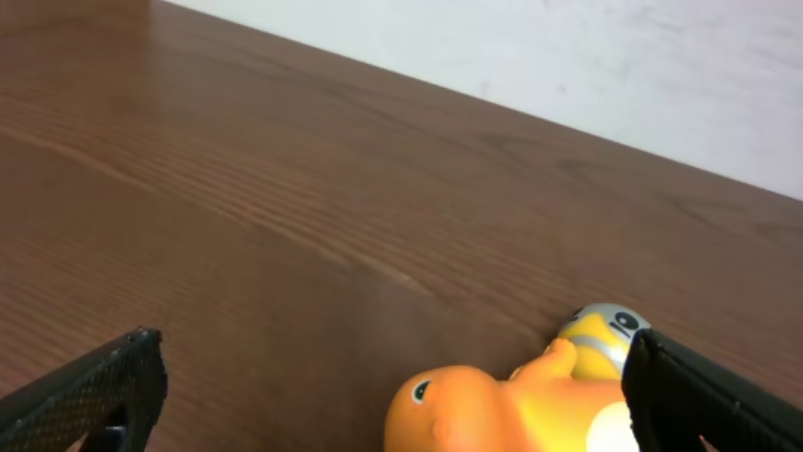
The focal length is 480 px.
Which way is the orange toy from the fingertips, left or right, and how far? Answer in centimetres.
Right by 3.1 centimeters
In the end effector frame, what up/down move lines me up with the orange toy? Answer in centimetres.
Down by 9.7 centimeters
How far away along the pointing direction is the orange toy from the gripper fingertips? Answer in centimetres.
Approximately 6.5 centimeters
